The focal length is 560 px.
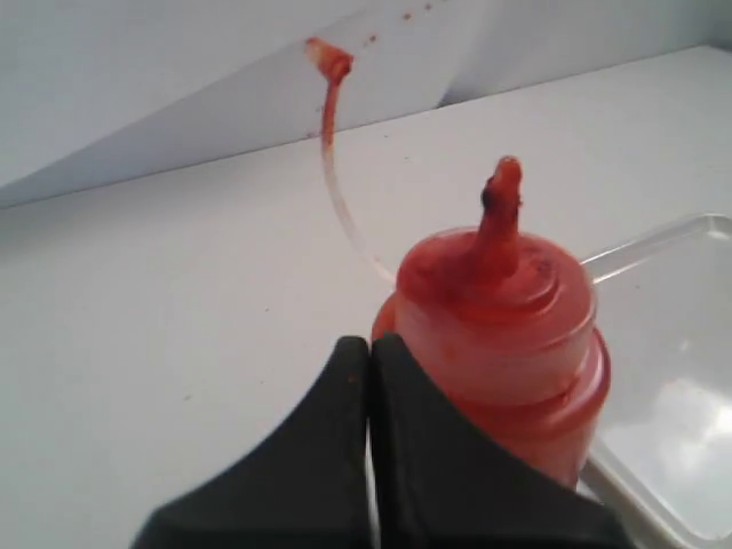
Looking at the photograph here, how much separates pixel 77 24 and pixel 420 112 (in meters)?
0.35

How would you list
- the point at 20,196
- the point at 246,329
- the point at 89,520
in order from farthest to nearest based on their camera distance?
the point at 20,196
the point at 246,329
the point at 89,520

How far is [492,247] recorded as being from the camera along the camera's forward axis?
0.459ft

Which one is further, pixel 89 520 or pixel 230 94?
pixel 230 94

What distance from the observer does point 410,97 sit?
591 mm

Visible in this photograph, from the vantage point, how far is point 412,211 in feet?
1.57

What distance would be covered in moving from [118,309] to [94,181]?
0.545 ft

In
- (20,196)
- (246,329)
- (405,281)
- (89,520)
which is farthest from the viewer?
(20,196)

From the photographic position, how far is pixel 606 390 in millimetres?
147

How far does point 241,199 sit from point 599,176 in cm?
32.4

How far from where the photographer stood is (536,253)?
0.511 ft

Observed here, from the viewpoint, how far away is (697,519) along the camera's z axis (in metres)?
0.26

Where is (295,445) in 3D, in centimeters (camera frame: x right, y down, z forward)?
(-0.9, 2.6, 7.6)

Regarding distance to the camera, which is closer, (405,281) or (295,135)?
(405,281)

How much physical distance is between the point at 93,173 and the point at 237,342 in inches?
9.32

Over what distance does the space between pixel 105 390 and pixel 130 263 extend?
120mm

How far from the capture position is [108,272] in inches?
16.32

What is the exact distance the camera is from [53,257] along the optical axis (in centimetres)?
43.0

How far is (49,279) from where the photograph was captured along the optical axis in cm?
41.0

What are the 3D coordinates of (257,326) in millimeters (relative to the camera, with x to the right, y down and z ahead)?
(-69, 51, 368)

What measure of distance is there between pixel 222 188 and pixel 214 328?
0.18m

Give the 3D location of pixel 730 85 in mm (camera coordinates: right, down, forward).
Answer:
(441, -197, 684)
